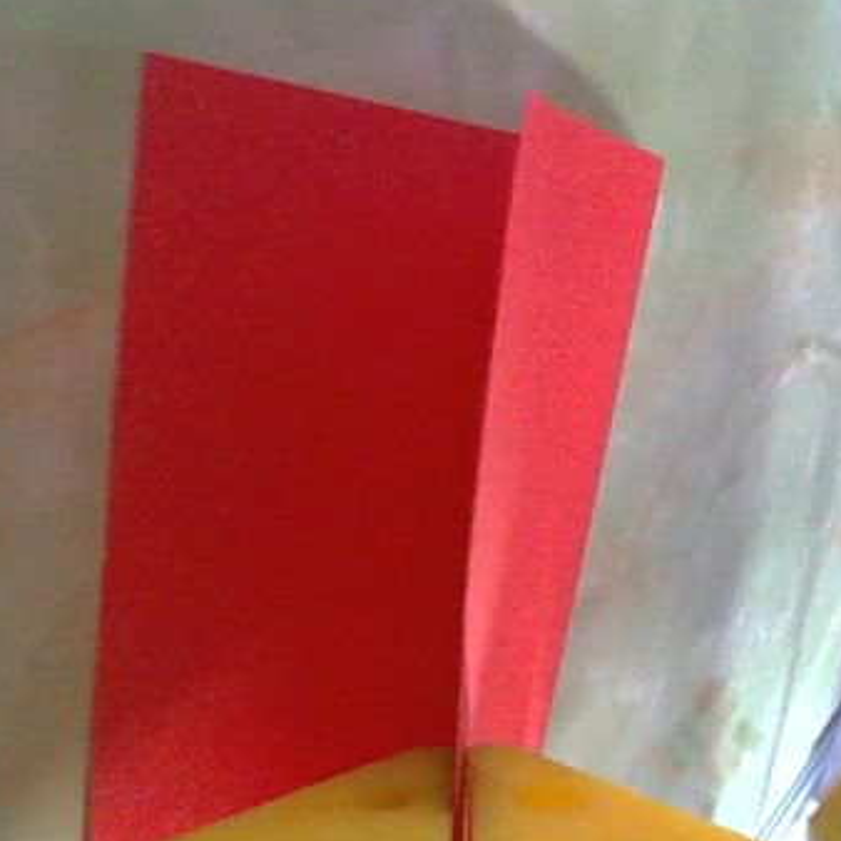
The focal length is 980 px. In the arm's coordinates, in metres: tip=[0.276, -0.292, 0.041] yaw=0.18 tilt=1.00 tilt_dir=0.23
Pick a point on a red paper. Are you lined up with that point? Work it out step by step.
Red paper: at (379, 304)
Going straight down, the gripper lands at: (339, 671)
Gap right in the picture: about 0.010 m
Gap up in the picture: about 0.038 m
Picture right, in the arm's axes = (cos(yaw), sin(yaw)) = (cos(0.18), sin(0.18)) = (0.984, 0.179)
Picture up, in the arm's axes = (-sin(yaw), cos(yaw)) = (-0.179, 0.984)
Move = gap right * picture right + gap up * picture up = 0.010 * (0.984, 0.179) + 0.038 * (-0.179, 0.984) = (0.003, 0.039) m
Target = tip + move = (0.276, -0.292) + (0.003, 0.039) = (0.279, -0.253) m
Distance to move = sqrt(0.003^2 + 0.039^2) = 0.039 m
Lined up (within 0.02 m)? 0.039 >= 0.02, so no
